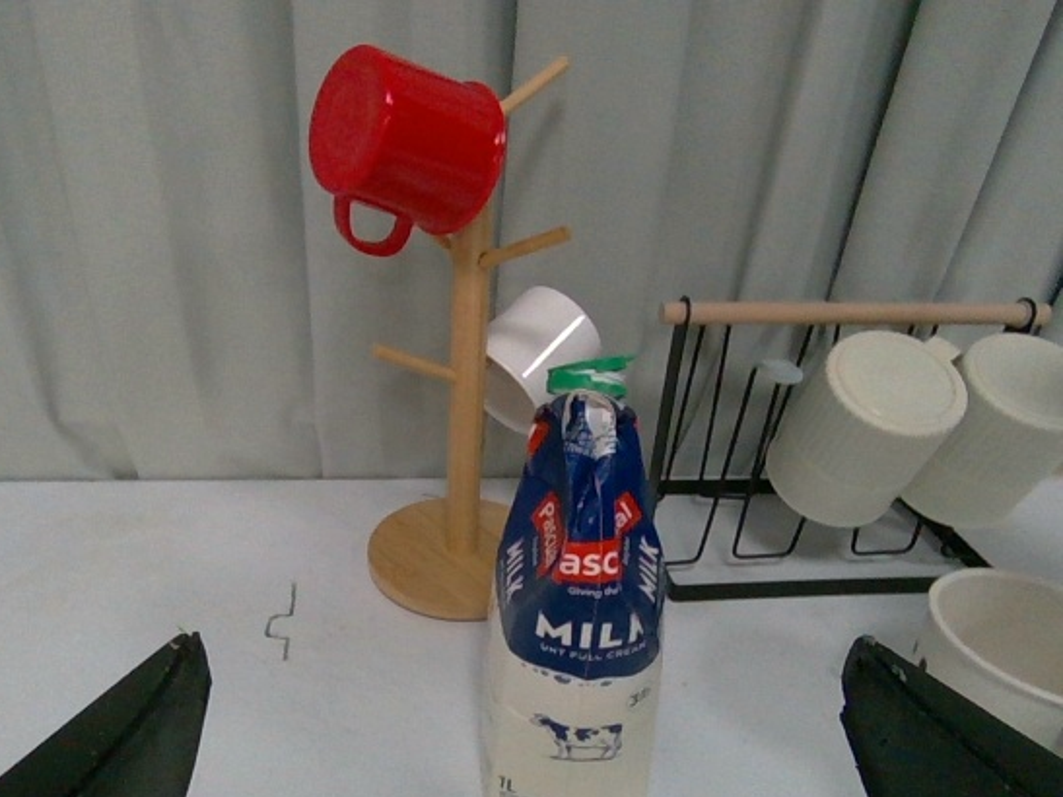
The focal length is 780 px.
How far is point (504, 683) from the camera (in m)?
0.315
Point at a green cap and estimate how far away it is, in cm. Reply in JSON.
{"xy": [603, 374], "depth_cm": 28.9}
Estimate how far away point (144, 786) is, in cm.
8.3
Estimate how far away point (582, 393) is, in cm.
27.9
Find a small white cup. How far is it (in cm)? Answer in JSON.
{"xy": [543, 331], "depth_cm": 46.6}
